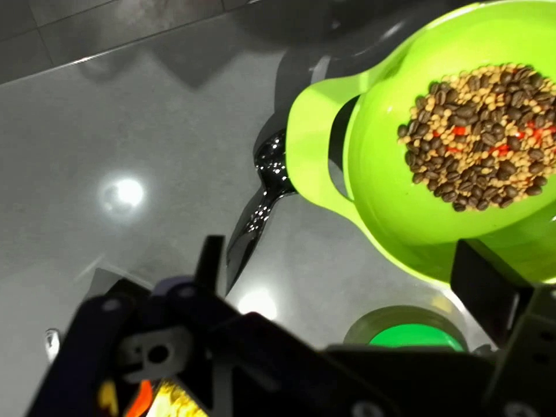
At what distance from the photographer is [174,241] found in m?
0.437

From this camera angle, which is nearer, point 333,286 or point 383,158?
point 383,158

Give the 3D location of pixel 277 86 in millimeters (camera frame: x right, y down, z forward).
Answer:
(-1, -103, 358)

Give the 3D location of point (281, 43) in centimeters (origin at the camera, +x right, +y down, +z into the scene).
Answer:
(0.2, -13.3, 34.5)

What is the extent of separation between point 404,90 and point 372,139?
1.72 inches

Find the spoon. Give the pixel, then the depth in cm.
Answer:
(257, 220), 39.3 cm

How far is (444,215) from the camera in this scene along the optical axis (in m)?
0.356

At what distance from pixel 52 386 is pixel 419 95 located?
0.319 meters

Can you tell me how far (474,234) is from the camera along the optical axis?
1.145ft

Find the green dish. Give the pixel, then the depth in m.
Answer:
(413, 335), 0.397 m

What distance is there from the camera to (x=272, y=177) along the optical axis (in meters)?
0.370

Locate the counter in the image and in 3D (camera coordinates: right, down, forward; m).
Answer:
(37,174), at (-0.249, -0.035, 0.433)

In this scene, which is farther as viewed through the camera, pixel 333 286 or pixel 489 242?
pixel 333 286

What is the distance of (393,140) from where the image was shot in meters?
0.349

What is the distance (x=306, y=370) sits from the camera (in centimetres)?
8.0

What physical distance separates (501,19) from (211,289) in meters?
0.268

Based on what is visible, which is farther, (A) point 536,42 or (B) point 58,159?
(B) point 58,159

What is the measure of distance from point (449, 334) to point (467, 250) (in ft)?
0.959

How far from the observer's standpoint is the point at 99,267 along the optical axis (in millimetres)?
468

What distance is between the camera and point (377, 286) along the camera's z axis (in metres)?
0.418
